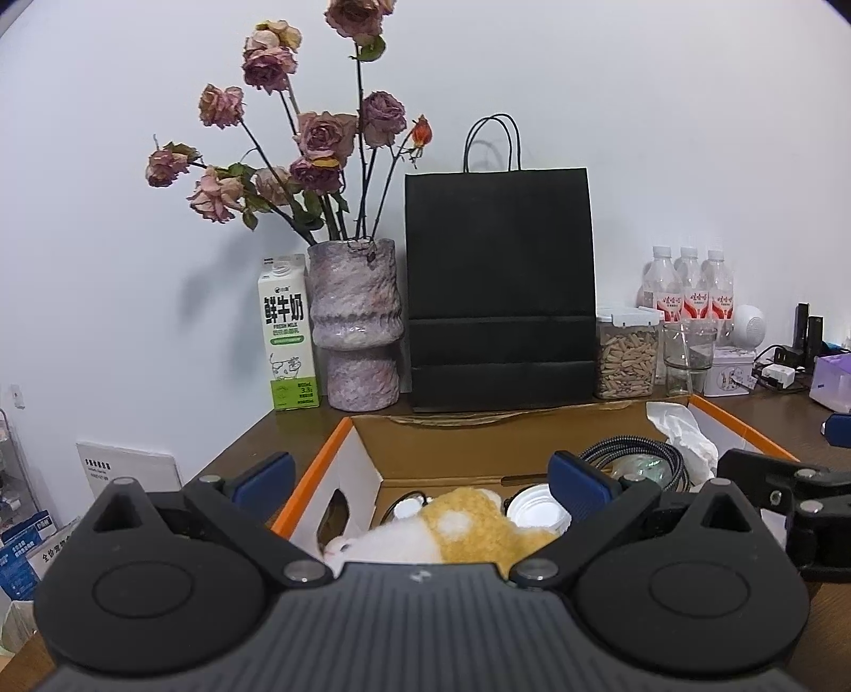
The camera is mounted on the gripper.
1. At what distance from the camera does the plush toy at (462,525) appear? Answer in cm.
20.4 centimetres.
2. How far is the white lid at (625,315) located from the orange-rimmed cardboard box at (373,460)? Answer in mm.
384 millimetres.
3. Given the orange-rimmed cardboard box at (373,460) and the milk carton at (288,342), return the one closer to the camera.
The orange-rimmed cardboard box.
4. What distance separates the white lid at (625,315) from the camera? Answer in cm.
49.4 centimetres.
